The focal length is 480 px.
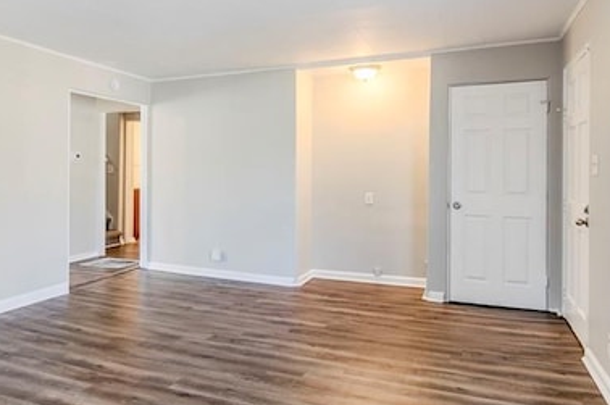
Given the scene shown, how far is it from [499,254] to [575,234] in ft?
2.66

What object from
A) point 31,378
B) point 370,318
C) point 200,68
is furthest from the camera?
point 200,68

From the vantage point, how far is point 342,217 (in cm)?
578

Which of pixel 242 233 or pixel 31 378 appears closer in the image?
pixel 31 378

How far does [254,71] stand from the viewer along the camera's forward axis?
550cm

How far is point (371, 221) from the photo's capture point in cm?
565

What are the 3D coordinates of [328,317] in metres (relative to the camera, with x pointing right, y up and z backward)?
(0.19, -1.01, -4.34)

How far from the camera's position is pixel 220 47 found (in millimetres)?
4530

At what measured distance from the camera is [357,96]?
222 inches

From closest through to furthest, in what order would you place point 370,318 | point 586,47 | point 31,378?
point 31,378 < point 586,47 < point 370,318

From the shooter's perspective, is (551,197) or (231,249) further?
(231,249)

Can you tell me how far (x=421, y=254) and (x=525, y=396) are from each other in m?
2.69

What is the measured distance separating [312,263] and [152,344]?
2.71 meters

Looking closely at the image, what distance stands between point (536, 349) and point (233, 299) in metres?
2.67

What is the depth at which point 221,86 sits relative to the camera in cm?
569

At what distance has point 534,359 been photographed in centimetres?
345

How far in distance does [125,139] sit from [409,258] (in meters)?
5.59

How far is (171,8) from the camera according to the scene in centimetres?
343

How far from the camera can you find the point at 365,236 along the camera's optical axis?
18.7 feet

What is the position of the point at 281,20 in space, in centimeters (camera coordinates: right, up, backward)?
(-19, 144, -375)

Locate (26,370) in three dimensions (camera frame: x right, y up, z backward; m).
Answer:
(-1.79, -1.08, -3.00)

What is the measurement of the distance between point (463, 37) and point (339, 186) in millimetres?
2148

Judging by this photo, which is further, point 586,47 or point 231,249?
point 231,249
